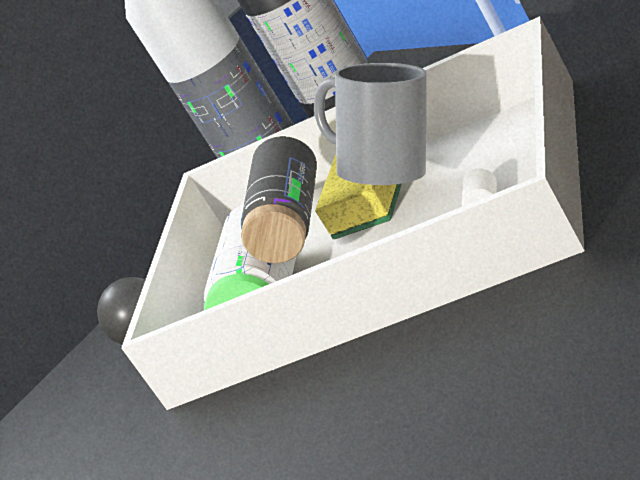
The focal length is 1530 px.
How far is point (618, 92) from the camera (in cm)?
140.9
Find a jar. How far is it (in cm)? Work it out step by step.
Position in the image: (278, 199)
Edges: (245, 195), (312, 203)
Apparent size = sqrt((312 - 245)^2 + (203 - 195)^2) = 67 px
True size ≈ 6.0 cm
Distance = focal length * true size / apparent size = 1530 * 6.0 / 67 = 137.0 cm
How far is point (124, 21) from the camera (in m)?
1.98
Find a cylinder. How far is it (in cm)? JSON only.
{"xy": [478, 186], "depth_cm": 133.1}
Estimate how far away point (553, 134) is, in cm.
128.8
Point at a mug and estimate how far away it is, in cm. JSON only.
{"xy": [377, 122], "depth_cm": 135.8}
